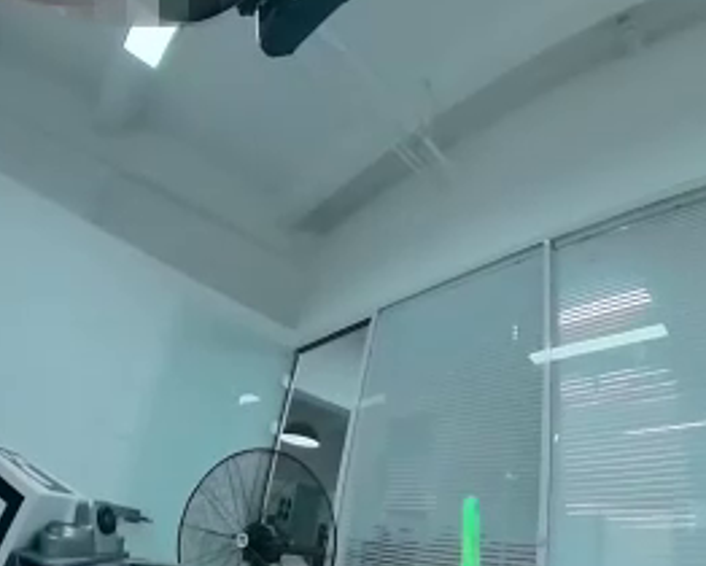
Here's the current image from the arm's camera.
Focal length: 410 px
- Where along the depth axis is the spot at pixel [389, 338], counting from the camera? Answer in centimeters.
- It's about 218.8 centimeters away.
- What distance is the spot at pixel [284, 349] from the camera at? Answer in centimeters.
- It's roughly 311.7 centimeters from the lens.
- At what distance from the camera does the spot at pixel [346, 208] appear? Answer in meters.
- Maybe 3.392 meters.
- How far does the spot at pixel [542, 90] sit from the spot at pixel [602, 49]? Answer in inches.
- Close to 16.7 inches.
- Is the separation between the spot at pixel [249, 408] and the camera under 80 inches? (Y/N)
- N
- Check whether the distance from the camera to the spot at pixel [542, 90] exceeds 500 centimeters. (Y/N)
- N
